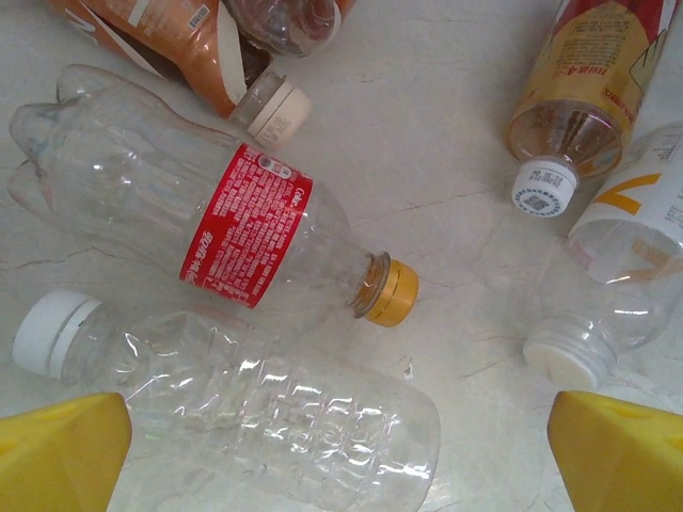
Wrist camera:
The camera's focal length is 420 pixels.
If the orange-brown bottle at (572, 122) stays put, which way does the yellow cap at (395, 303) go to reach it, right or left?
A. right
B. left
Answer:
A
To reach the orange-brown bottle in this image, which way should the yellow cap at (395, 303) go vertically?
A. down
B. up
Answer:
B
